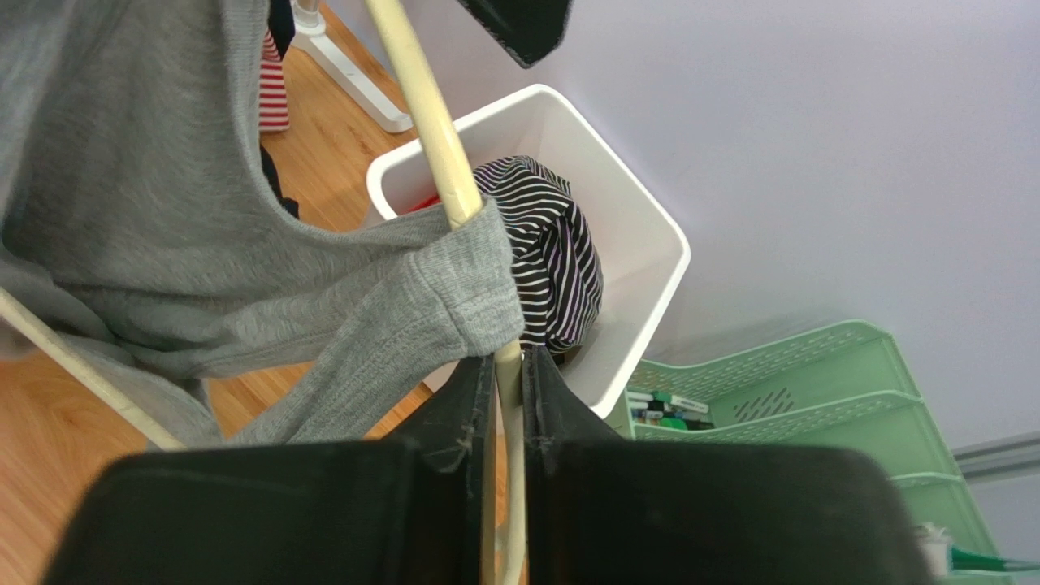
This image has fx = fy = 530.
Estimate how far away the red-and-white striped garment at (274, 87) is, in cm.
52.4
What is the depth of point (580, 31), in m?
0.600
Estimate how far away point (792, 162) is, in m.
0.565
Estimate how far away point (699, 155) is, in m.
0.608
